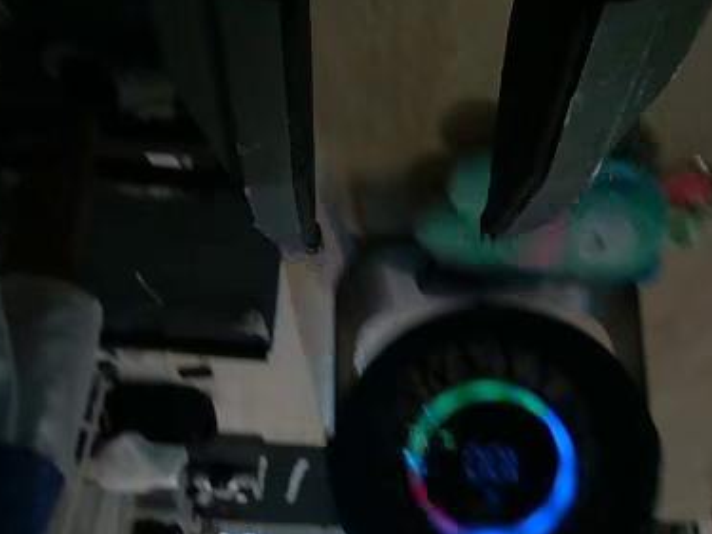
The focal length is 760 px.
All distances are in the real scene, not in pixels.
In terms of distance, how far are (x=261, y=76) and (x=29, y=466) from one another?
2.836ft

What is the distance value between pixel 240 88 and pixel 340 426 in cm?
24.0

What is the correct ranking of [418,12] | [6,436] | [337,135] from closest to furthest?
1. [418,12]
2. [337,135]
3. [6,436]

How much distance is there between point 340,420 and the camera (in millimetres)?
301

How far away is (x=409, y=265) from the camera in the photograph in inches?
13.24

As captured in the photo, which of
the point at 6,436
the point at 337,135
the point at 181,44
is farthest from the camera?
the point at 6,436

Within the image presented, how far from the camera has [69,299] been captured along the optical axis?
3.163 ft

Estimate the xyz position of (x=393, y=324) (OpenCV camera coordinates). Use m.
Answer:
(0.016, 0.024, 0.326)

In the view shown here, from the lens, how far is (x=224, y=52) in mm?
71

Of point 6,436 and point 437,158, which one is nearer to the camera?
point 437,158

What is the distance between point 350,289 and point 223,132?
0.27 meters

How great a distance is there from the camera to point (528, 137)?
88 mm

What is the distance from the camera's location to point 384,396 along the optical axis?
0.996 ft

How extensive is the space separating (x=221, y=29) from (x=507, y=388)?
0.852 ft

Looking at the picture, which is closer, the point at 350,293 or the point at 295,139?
the point at 295,139

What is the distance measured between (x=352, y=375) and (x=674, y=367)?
1.019 ft

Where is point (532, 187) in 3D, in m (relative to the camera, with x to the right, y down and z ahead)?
(0.021, -0.009, 0.091)

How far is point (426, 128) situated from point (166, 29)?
0.23 metres

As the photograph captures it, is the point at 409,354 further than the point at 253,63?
Yes

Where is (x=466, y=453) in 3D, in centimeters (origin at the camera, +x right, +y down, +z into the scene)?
(4.5, 7.6, 30.7)

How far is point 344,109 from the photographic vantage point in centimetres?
28.5

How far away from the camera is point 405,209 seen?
0.34 metres

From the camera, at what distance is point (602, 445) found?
30.8cm
